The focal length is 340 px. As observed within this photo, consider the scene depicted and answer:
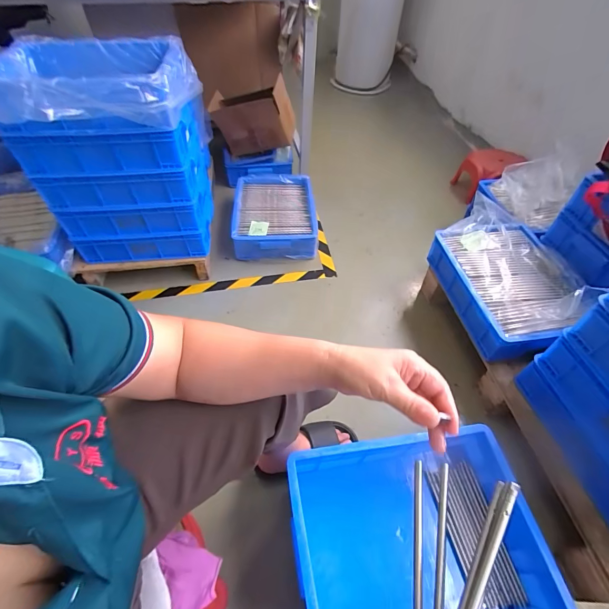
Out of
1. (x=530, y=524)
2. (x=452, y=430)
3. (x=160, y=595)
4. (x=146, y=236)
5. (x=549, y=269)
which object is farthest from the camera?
(x=146, y=236)

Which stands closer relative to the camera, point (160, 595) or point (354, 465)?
point (160, 595)

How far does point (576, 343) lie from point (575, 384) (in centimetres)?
9.2

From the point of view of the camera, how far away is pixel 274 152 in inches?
60.58

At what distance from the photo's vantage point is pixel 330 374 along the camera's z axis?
1.186 ft

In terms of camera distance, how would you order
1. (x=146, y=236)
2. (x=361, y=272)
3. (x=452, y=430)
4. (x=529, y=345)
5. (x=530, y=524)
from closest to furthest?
(x=452, y=430)
(x=530, y=524)
(x=529, y=345)
(x=146, y=236)
(x=361, y=272)

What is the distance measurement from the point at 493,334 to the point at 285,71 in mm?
1669

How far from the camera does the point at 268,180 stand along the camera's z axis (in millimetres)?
1491

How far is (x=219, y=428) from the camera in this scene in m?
0.416

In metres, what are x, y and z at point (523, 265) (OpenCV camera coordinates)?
(0.645, -0.116, 0.990)

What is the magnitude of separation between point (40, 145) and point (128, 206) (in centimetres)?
22.8

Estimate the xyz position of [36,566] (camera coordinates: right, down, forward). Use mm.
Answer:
(-187, 182, 233)

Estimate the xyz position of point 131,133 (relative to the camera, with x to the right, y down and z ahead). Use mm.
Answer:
(-424, -419, 823)

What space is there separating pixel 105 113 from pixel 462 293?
996 millimetres

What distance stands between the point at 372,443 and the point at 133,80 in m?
0.913

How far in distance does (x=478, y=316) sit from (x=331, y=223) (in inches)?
31.64

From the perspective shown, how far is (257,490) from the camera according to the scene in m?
0.807

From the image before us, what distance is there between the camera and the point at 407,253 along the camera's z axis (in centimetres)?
130.1

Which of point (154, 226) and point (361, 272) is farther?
point (361, 272)

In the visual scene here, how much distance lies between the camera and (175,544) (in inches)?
20.52

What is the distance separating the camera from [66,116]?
28.99 inches

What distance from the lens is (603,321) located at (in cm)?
60.7

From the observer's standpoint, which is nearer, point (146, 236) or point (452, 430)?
point (452, 430)
